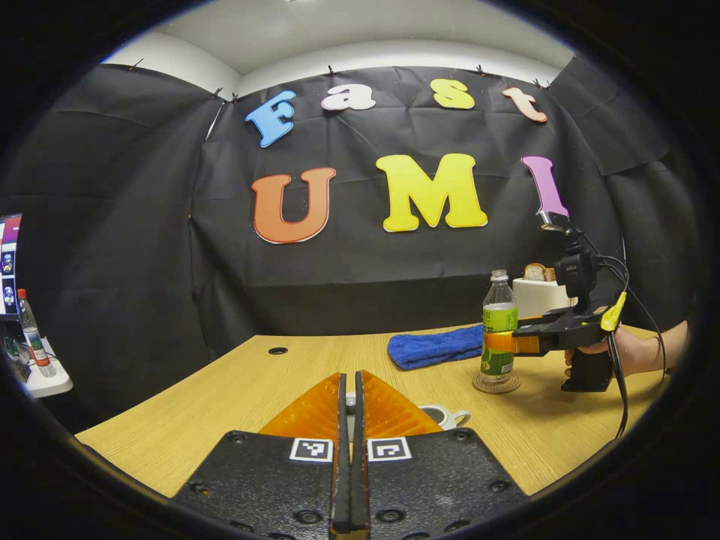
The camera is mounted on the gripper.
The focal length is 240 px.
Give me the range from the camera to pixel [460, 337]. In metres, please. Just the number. 0.521
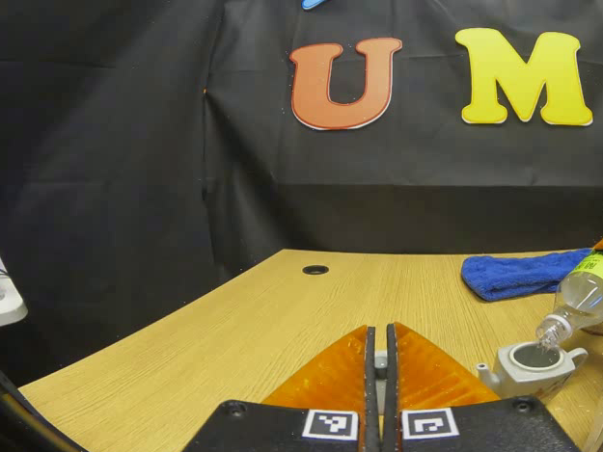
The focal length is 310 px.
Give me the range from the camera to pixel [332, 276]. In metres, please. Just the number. 0.598
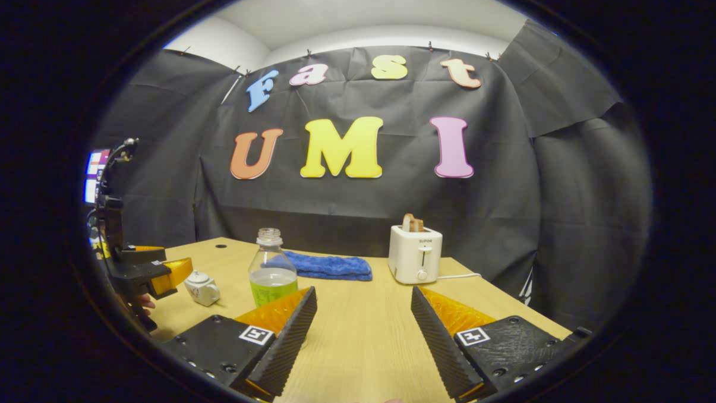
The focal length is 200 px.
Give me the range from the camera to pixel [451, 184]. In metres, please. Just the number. 0.664
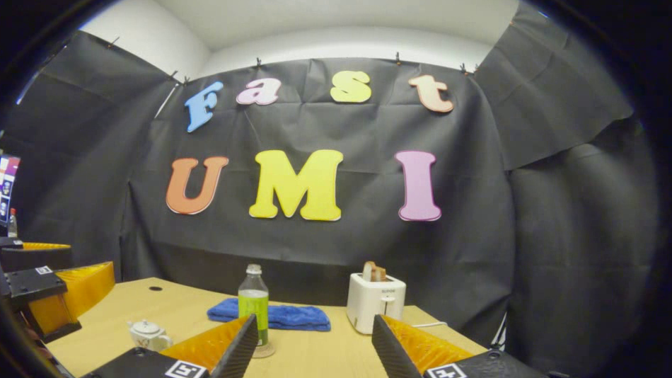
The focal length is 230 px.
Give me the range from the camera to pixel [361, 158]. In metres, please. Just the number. 0.879
